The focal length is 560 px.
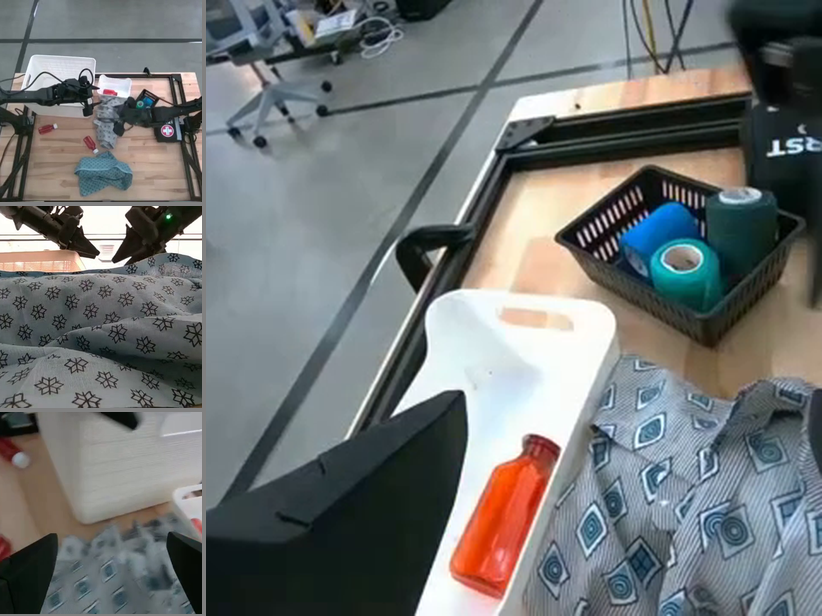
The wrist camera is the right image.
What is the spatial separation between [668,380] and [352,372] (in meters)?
1.670

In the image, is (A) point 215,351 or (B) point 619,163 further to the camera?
(A) point 215,351

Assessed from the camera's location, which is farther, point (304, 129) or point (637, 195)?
point (304, 129)

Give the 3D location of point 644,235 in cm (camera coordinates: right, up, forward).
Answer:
(10.0, 5.5, 41.3)

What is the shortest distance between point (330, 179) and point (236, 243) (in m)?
0.524

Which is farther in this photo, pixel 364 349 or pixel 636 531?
pixel 364 349

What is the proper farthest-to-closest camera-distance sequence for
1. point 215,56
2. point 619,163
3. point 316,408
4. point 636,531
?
point 215,56
point 316,408
point 619,163
point 636,531

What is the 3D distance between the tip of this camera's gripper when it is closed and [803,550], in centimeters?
15.0

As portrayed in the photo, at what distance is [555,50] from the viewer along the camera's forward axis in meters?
3.091

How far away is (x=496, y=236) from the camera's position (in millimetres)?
555

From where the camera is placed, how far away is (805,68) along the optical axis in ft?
0.521

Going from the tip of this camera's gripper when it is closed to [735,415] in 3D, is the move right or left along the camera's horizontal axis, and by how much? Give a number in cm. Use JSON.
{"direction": "right", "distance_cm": 7.3}

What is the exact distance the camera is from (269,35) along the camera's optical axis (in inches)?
127.66

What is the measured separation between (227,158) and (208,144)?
364mm

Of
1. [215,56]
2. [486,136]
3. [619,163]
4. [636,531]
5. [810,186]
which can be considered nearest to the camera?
[636,531]

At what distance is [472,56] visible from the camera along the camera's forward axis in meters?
3.399

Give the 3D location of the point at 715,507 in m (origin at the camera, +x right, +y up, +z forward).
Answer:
(0.083, -0.083, 0.219)

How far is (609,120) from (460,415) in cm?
57.0

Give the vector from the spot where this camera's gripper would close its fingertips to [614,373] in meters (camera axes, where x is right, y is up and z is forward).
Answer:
(0.032, -0.018, 0.207)

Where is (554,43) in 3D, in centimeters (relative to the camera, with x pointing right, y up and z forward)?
(23.7, 150.6, 315.2)

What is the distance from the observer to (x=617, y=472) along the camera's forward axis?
26.3 centimetres

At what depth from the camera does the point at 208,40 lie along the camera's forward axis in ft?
10.332

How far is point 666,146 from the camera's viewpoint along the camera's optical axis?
1.811 ft

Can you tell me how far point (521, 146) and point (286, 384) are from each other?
1.551 meters

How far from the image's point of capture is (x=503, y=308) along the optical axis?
380 millimetres

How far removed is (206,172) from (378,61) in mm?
1266

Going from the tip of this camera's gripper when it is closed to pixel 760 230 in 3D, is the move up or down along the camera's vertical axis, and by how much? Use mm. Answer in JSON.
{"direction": "up", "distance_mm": 73}
